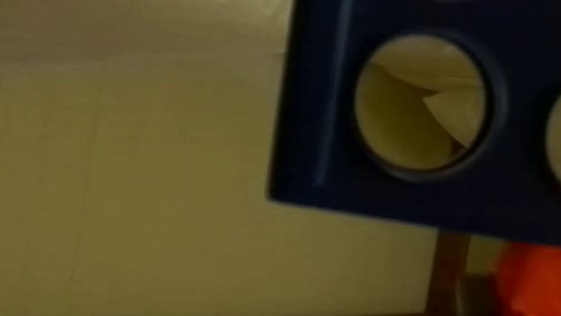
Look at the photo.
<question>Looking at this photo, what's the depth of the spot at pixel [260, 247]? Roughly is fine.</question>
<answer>171 centimetres.</answer>
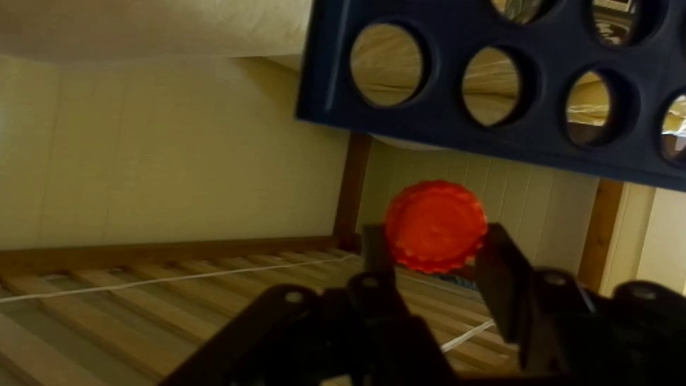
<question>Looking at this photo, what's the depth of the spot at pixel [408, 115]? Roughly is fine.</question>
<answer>16 centimetres.</answer>
